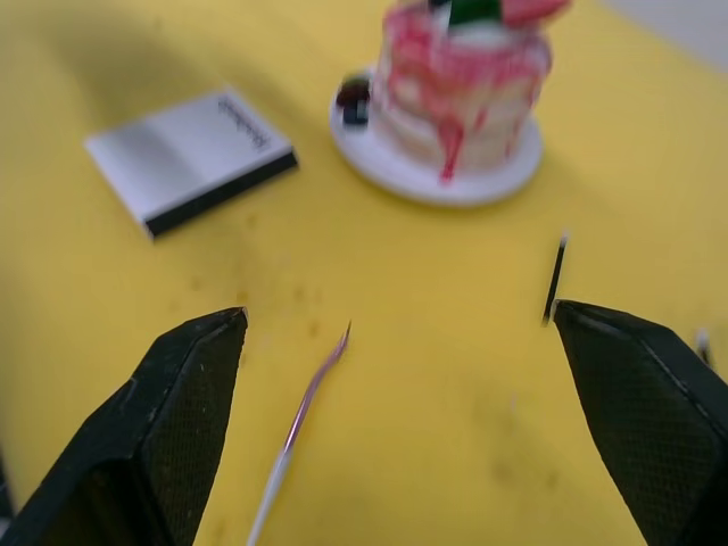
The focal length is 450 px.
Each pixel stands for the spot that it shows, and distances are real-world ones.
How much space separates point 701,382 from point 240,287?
0.550 feet

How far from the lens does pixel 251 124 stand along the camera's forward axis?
241 mm

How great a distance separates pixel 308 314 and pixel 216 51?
20.4cm

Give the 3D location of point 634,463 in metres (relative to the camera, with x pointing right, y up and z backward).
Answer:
(0.046, -0.033, -0.074)

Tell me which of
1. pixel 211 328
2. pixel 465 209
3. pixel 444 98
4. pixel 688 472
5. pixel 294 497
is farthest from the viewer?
pixel 465 209

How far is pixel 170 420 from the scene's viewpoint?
0.063 meters

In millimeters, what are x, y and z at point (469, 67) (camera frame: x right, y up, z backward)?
(45, 87, -190)

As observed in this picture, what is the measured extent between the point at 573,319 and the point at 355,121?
7.16 inches

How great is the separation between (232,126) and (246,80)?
5.6 cm

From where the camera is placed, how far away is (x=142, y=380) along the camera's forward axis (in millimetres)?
67

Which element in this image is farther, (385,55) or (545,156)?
(545,156)

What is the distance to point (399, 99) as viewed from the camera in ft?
0.701

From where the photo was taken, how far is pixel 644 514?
72 mm

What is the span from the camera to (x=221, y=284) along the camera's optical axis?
0.195m

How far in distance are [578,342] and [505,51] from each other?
5.83 inches

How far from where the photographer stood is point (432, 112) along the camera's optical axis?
206 mm

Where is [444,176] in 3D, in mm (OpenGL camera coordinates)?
(41, 47, -226)

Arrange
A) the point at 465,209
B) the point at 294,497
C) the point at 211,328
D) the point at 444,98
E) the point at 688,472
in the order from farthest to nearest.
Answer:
1. the point at 465,209
2. the point at 444,98
3. the point at 294,497
4. the point at 211,328
5. the point at 688,472

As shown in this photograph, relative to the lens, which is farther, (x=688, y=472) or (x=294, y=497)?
(x=294, y=497)

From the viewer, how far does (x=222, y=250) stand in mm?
205

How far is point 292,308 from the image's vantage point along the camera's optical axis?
19.2 cm

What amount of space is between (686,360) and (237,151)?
0.692 feet
